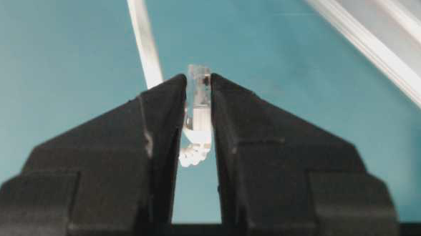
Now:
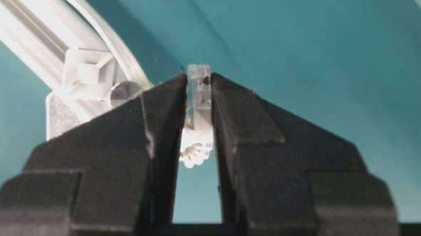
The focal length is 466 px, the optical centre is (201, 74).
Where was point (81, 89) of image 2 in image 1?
out of view
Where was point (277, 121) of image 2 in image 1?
on the gripper
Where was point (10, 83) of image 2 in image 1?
[418, 144]
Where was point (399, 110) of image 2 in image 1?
out of view
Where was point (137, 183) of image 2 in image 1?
on the gripper
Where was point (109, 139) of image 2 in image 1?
on the gripper
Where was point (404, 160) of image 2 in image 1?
out of view
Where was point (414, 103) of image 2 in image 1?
out of view
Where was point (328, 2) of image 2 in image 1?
out of view
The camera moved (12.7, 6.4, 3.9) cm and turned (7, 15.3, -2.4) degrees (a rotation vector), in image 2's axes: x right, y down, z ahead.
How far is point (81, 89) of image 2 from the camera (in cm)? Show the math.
Match in image 1: out of view, so can't triangulate
Estimated depth: about 18.3 cm
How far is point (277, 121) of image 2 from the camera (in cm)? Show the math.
Match in image 1: it moves with the camera, so can't triangulate
Estimated depth: about 9.8 cm
